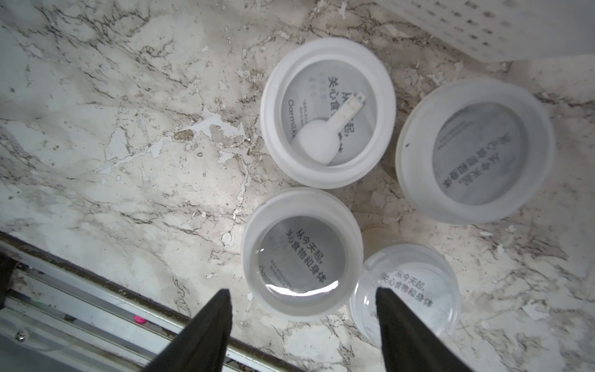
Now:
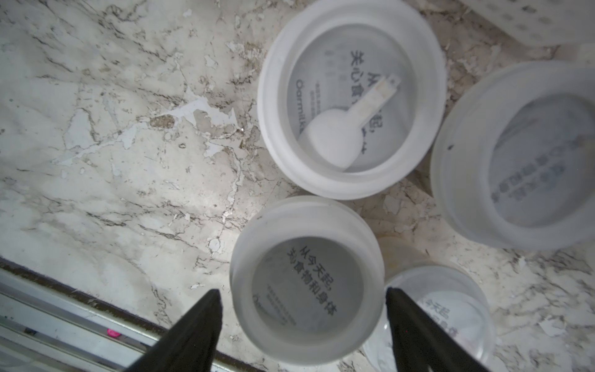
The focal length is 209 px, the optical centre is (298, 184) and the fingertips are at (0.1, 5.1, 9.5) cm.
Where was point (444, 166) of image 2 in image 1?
[404, 160]
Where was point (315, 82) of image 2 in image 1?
[303, 100]
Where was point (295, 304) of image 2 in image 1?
[292, 272]
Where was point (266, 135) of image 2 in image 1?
[267, 140]
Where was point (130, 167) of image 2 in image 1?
[157, 173]
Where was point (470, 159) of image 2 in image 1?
[420, 153]
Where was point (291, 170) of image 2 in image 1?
[286, 167]
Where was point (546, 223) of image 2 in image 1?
[487, 201]
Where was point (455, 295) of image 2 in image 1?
[425, 266]
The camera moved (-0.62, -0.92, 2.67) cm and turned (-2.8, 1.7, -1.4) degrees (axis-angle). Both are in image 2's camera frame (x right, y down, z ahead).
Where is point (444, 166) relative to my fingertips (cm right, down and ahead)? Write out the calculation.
Match in image 1: (404, 160)
Lens distortion: small
Corrected for the turn = (404, 160) rotated by (2.8, -1.7, 1.4) degrees = (398, 153)
Disparity in x = 398 - 444 = -46 px
Pixels from centre = 398 - 298 = 100 px
Depth = (focal length × move right - pixels from centre × move ahead) / disparity = (209 × (-0.62) - 100 × 2.67) / (-46) = (-129.58 - 267) / (-46) = -396.58 / (-46) = 8.6 cm
Right of the camera = (x - centre x) × depth / focal length = (444 - 298) × 8.6 / 209 = 6.0 cm
Down from the camera = (y - centre y) × depth / focal length = (166 - 184) × 8.6 / 209 = -0.7 cm
Offset = (right, down, depth) - fingertips = (6.0, -0.7, 8.6) - (0.1, 5.1, 9.5) = (5.9, -5.8, -0.9) cm
Would the fingertips close on that exact spot? no
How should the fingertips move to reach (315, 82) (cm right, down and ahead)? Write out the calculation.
Match in image 1: (303, 100)
Lens distortion: small
Corrected for the turn = (303, 100) rotated by (2.8, -1.7, 1.4) degrees = (299, 88)
Disparity in x = 299 - 315 = -16 px
Pixels from centre = 299 - 298 = 1 px
Depth = (focal length × move right - pixels from centre × move ahead) / disparity = (209 × (-0.62) - 1 × 2.67) / (-16) = (-129.58 - 2.67) / (-16) = -132.25 / (-16) = 8.3 cm
Right of the camera ≈ 0.7 cm
Down from the camera ≈ -3.8 cm
Offset = (right, down, depth) - fingertips = (0.7, -3.8, 8.3) - (0.1, 5.1, 9.5) = (0.6, -8.9, -1.2) cm
Would the fingertips close on that exact spot? no
